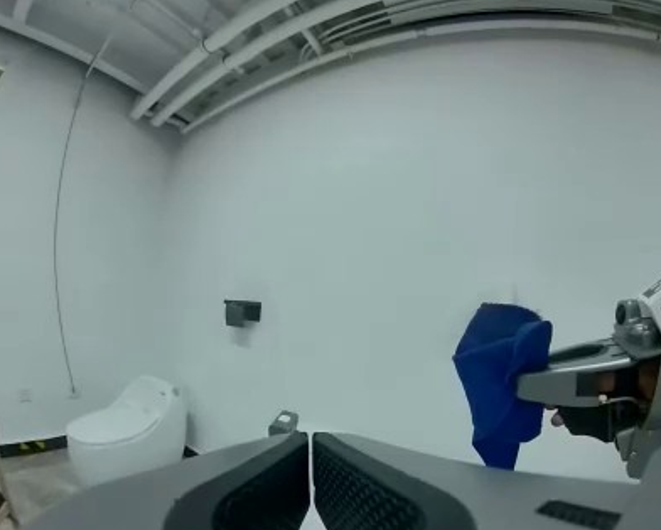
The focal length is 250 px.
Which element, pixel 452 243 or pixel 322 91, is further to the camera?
pixel 322 91

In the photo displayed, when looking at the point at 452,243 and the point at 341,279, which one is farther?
the point at 341,279

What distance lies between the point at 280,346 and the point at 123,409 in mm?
994

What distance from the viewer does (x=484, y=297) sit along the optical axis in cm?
82.5

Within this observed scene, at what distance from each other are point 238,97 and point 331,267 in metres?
1.456

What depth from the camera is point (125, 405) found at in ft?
3.389

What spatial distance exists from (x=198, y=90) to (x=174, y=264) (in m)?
1.265

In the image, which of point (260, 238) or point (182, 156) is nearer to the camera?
point (260, 238)

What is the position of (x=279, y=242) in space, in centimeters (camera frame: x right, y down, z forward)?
(-25.7, -11.8, 127.0)

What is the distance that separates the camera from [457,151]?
97.8 cm

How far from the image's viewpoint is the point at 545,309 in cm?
72.8

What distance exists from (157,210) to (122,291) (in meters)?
0.727

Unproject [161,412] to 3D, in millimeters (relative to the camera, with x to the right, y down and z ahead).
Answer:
(-887, 743, 1013)

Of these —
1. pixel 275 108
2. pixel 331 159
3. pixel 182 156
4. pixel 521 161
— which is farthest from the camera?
pixel 182 156

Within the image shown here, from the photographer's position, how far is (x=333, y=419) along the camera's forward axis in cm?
94.9

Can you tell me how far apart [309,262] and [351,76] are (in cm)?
108.3

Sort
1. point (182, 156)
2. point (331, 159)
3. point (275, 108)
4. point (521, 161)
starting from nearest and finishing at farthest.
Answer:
1. point (521, 161)
2. point (331, 159)
3. point (275, 108)
4. point (182, 156)

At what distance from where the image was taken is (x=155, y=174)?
6.094 feet

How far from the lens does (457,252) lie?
0.900 meters

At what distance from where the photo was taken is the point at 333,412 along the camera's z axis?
95.6cm

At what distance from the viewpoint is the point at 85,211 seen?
4.431 ft

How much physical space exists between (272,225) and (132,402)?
1.288 m

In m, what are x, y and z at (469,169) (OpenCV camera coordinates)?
(0.546, -0.389, 0.944)
